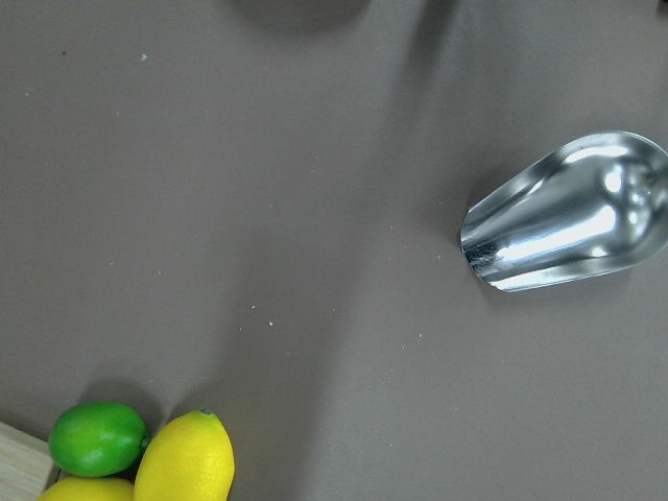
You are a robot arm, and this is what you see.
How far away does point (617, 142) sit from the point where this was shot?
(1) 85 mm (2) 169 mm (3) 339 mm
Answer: 3
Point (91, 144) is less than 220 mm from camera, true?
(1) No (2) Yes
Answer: 1
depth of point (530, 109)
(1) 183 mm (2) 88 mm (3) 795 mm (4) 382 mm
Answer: 4
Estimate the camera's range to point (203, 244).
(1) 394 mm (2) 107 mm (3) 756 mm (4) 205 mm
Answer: 1
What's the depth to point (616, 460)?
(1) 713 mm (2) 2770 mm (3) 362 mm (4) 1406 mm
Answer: 3
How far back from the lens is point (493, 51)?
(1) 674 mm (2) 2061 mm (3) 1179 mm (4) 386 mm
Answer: 4
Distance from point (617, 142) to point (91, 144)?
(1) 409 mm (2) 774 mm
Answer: 1
